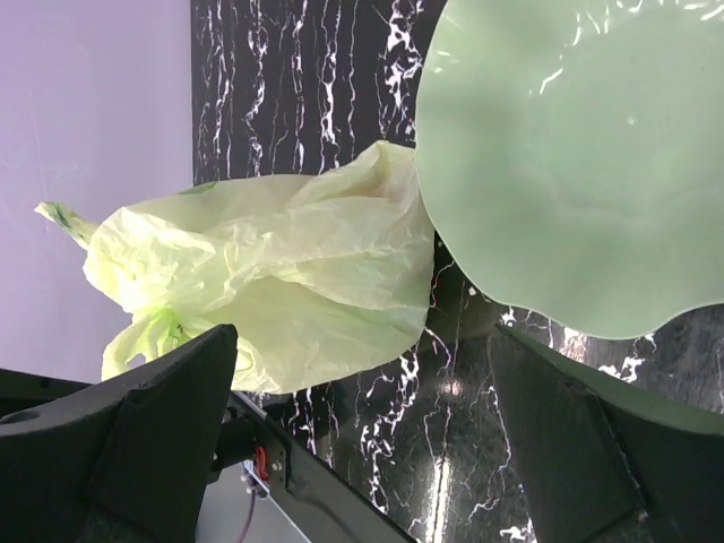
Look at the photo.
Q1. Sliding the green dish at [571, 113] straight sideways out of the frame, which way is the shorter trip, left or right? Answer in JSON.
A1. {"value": "right"}

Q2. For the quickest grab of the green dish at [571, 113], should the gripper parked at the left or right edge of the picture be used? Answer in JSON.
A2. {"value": "right"}

